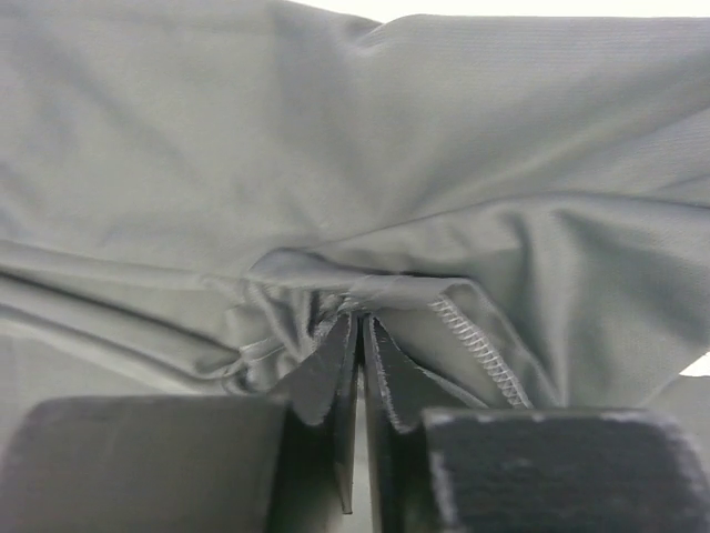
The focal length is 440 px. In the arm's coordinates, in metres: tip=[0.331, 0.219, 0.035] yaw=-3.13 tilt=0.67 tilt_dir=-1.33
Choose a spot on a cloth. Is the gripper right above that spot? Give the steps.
Cloth: pixel (233, 172)
Where the gripper would land: (360, 325)
Offset right in the image: about -0.050 m
Offset up in the image: about 0.051 m
Image right, in the arm's axes = (cos(yaw), sin(yaw)) = (cos(-3.13), sin(-3.13)) = (-1.000, -0.012)
Image up, in the arm's axes = (-sin(yaw), cos(yaw)) = (0.012, -1.000)
Move = offset right * image right + offset up * image up = -0.050 * (-1.000, -0.012) + 0.051 * (0.012, -1.000) = (0.051, -0.050) m
New position = tip + move = (0.331, 0.219) + (0.051, -0.050) = (0.382, 0.169) m
Distance to move = sqrt(0.051^2 + (-0.050)^2) = 0.071 m
Lined up (within 0.02 m)? 0.071 >= 0.02, so no
